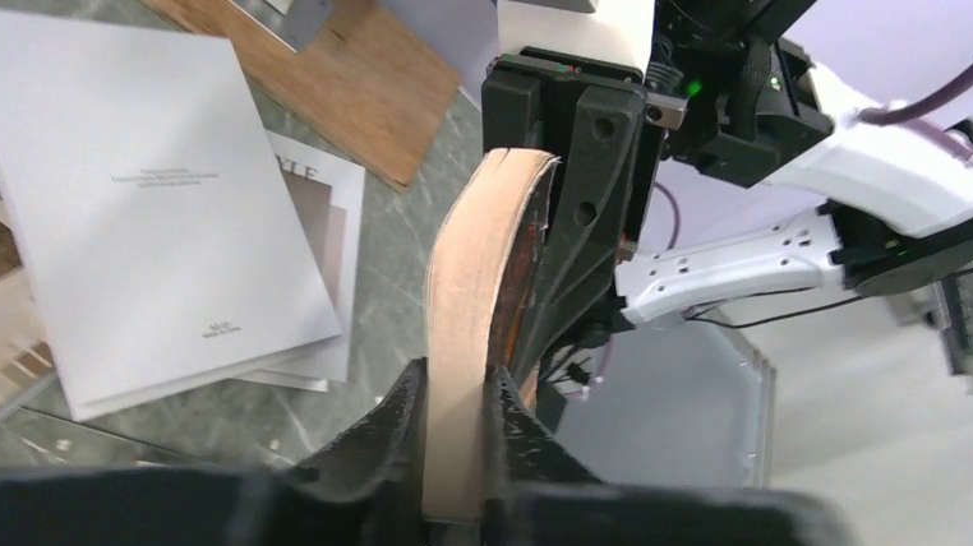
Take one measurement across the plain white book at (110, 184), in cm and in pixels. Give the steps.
Real span ~ 18.0 cm
Edges: (10, 217), (264, 135)
Span in pixels = sqrt((264 - 10)**2 + (217 - 135)**2) = 267 px
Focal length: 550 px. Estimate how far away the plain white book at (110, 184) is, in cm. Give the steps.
Distance from the camera = focal length * real span / span in pixels = 550 * 18.0 / 267 = 37.1 cm
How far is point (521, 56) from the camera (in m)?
0.213
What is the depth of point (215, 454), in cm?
42.9
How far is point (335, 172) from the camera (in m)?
0.527
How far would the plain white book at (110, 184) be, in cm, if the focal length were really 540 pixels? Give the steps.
Distance from the camera = focal length * real span / span in pixels = 540 * 18.0 / 267 = 36.4 cm
